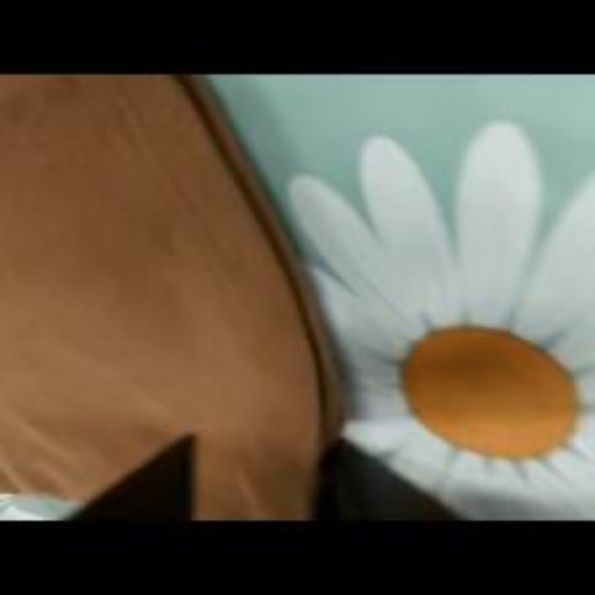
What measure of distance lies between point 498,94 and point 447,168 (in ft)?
0.046

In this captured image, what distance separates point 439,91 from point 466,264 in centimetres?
3.2

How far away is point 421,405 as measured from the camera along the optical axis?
0.474 ft

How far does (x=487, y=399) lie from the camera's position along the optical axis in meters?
0.133

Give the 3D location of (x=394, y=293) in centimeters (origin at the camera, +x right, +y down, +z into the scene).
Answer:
(2.8, -0.8, 12.5)

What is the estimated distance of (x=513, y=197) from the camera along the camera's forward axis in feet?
0.338

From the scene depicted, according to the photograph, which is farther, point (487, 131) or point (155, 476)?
point (155, 476)

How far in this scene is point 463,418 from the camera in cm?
14.0

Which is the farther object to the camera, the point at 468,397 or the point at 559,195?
the point at 468,397

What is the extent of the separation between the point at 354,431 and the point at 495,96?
95 millimetres

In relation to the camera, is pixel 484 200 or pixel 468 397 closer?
pixel 484 200

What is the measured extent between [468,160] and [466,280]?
0.077 ft

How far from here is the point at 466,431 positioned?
0.468ft

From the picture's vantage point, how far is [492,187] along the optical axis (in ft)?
0.336

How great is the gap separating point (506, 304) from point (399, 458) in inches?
2.46

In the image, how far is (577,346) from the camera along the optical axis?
0.115m

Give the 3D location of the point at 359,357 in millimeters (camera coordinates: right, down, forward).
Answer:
(24, 6, 145)

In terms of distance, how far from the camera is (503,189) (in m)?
0.103

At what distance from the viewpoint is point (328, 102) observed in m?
0.106

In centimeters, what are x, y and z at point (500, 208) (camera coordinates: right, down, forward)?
(4.1, -2.1, 10.4)
